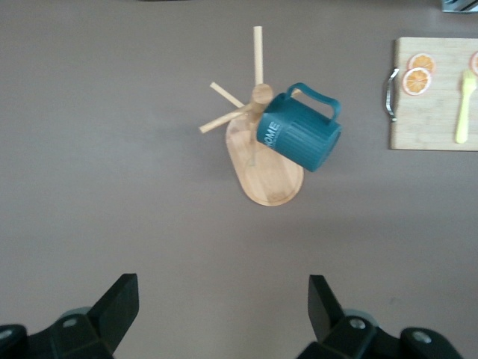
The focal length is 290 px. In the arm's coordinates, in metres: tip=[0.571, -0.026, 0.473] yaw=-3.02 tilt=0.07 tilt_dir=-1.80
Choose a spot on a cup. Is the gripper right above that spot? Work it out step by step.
Cup: pixel (293, 129)
Spot straight below the gripper: (232, 205)
Gap right in the picture ≈ 0.086 m
Gap up in the picture ≈ 0.126 m
Picture right, in the arm's axes = (cos(yaw), sin(yaw)) = (cos(-3.02), sin(-3.02)) = (-0.993, -0.121)
Picture up, in the arm's axes = (-sin(yaw), cos(yaw)) = (0.121, -0.993)
Move = gap right × picture right + gap up × picture up = 0.086 × (-0.993, -0.121) + 0.126 × (0.121, -0.993) = (-0.070, -0.136) m
Target = tip + move = (0.571, -0.026) + (-0.070, -0.136) = (0.501, -0.162) m
Length of the move = √((-0.070)² + (-0.136)²) = 0.153 m
Lined up (within 0.02 m)? 0.153 ≥ 0.02, so no
